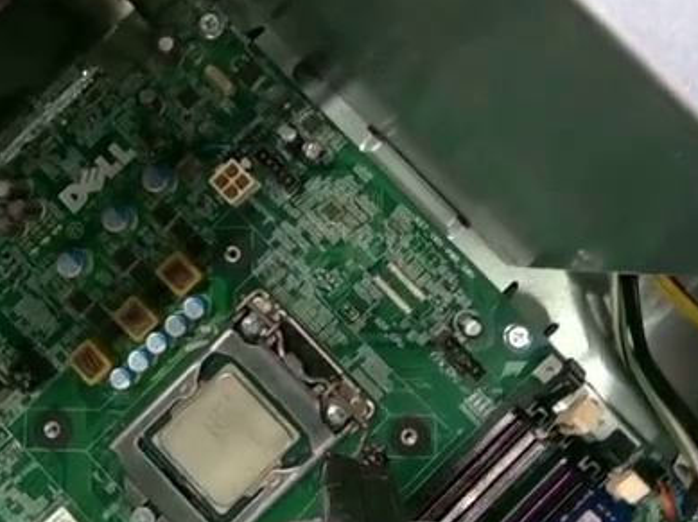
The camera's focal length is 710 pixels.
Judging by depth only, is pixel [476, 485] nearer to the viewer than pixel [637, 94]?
No

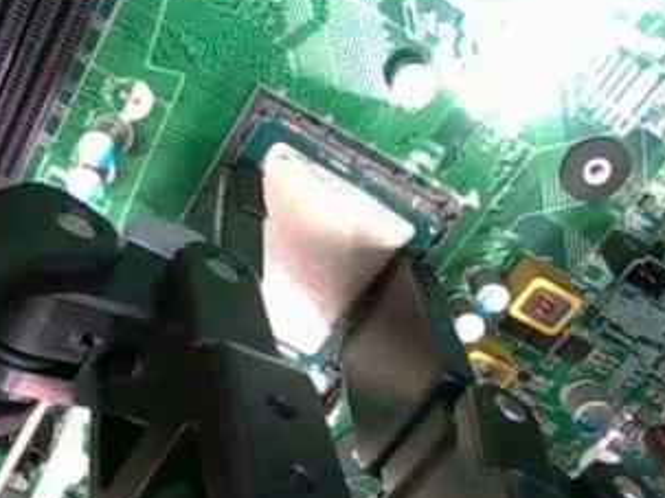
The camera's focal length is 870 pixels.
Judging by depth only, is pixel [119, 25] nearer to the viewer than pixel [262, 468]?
No

